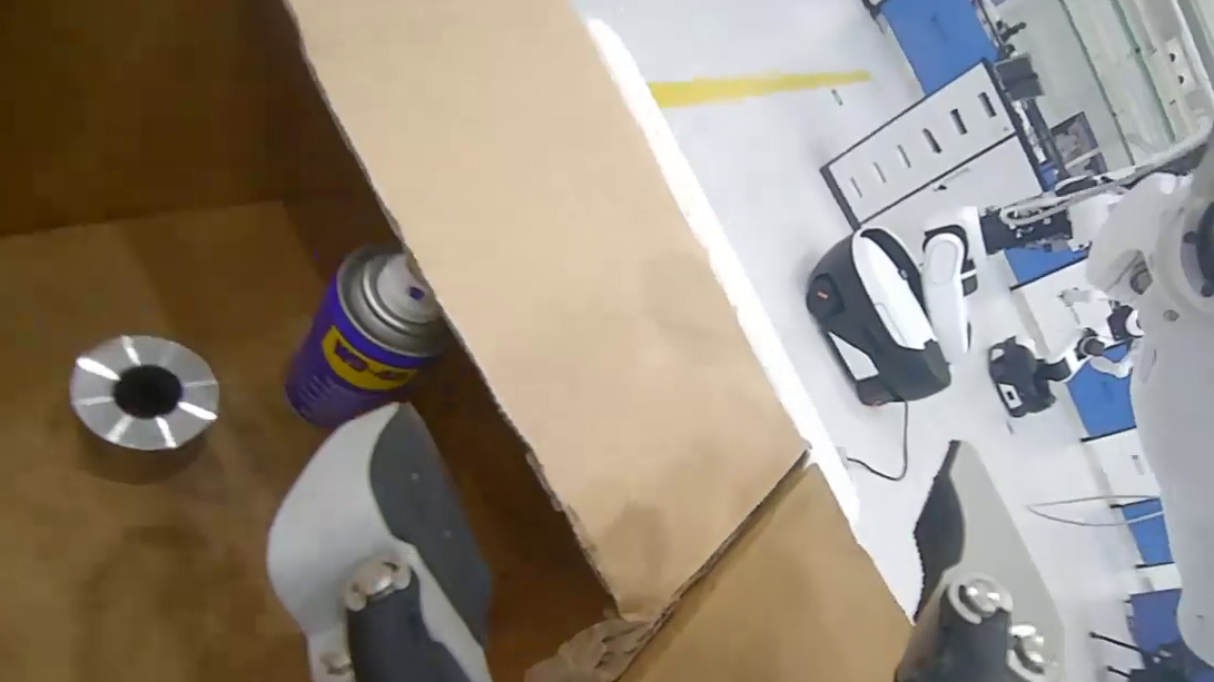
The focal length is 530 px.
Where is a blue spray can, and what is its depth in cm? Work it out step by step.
Location: (371, 338)
Opposite edges: (321, 303), (404, 386)
Span in the image = √((404 - 321)² + (386 - 303)²) = 117 px
Actual span ≈ 4.0 cm
Depth = focal length · actual span / span in the image = 530 · 4.0 / 117 = 18.1 cm
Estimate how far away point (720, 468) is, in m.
0.20
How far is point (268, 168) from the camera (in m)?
0.23
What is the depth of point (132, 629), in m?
0.17
